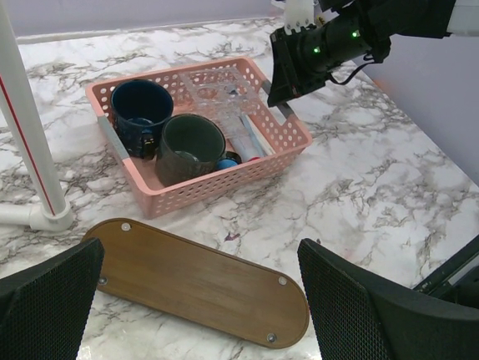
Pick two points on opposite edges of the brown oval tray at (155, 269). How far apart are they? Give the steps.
True size ≈ 9.7 cm
Edge pixels: (183, 318), (207, 247)
Size in the image = √((207 - 183)² + (318 - 247)²) = 75 px
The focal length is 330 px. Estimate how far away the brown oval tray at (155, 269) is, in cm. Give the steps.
Depth = focal length · true size / size in the image = 330 · 9.7 / 75 = 42.7 cm
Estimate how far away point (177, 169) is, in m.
0.453
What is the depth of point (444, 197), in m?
0.664
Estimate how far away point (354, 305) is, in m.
0.092
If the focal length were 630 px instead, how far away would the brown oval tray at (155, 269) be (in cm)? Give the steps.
Depth = focal length · true size / size in the image = 630 · 9.7 / 75 = 81.5 cm
